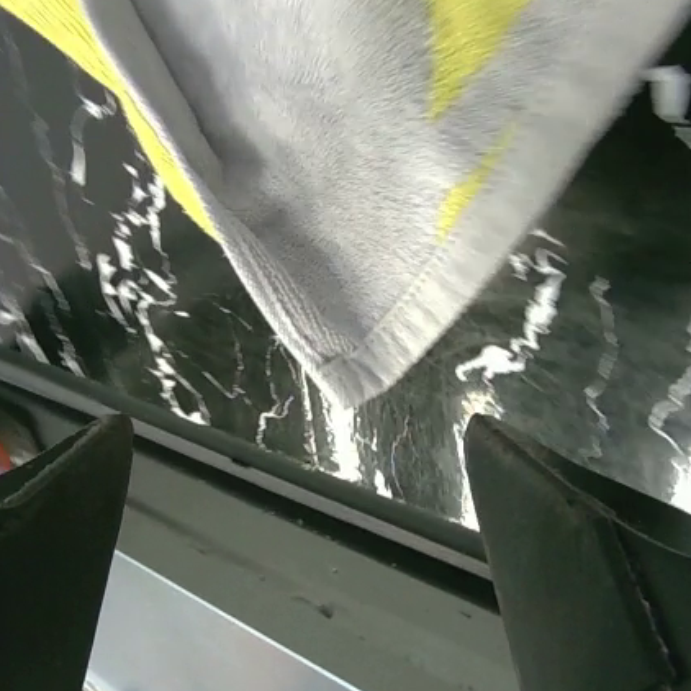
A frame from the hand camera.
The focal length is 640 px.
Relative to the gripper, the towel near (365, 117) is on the right.
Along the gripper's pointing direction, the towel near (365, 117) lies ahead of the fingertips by 78 millimetres.
